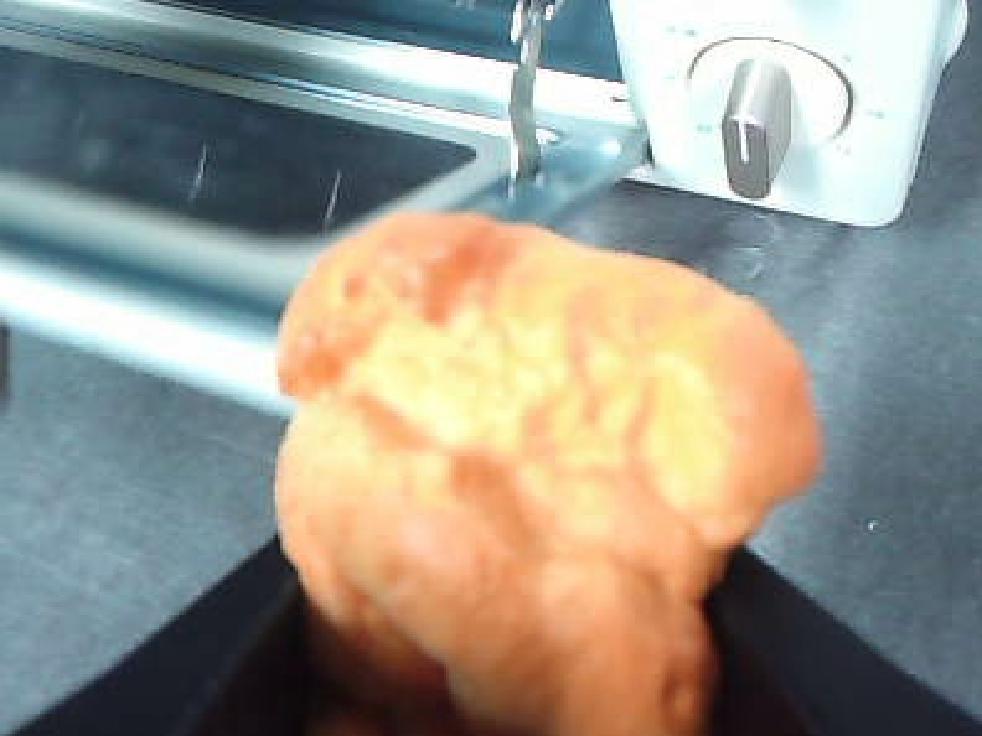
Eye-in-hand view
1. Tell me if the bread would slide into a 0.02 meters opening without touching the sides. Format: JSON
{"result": false}
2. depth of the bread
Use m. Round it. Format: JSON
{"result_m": 0.09}
